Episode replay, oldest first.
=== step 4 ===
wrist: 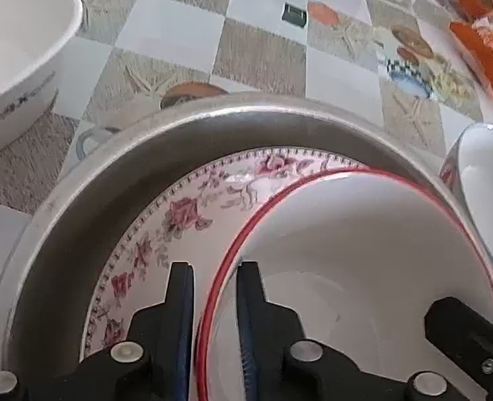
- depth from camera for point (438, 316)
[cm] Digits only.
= 13.8
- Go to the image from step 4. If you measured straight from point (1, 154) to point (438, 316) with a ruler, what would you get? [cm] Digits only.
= 22.0
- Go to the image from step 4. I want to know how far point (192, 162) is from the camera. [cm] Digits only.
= 15.8
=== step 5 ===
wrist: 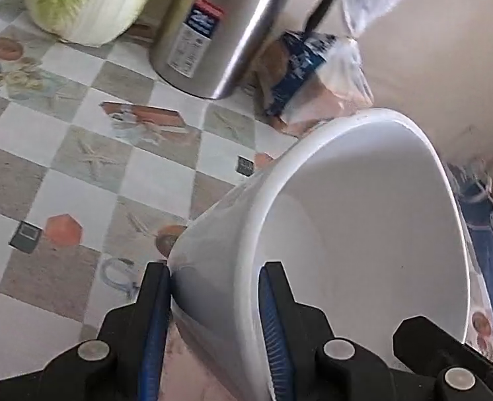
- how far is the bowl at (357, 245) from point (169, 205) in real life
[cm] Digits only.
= 23.7
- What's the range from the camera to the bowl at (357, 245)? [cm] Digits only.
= 16.3
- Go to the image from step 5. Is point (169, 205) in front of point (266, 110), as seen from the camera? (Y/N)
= Y.
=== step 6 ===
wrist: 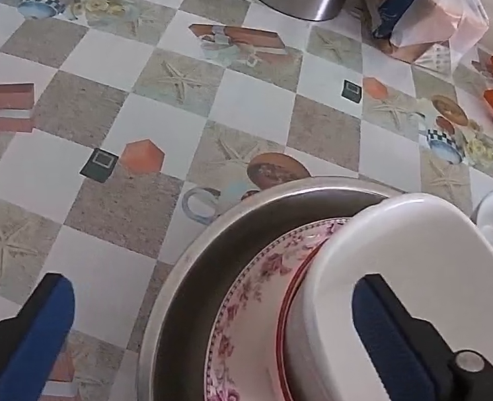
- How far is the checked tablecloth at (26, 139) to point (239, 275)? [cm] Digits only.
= 18.9
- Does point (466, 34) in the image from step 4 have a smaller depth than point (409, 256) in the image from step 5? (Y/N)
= N.
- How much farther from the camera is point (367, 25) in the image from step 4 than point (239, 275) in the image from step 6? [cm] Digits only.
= 13.4
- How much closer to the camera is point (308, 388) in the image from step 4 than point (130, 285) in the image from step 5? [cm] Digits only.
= 23.0
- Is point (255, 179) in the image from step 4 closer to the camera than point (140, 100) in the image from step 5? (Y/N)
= Y.
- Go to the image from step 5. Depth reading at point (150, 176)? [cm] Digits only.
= 37.7
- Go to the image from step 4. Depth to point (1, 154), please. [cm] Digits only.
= 18.7
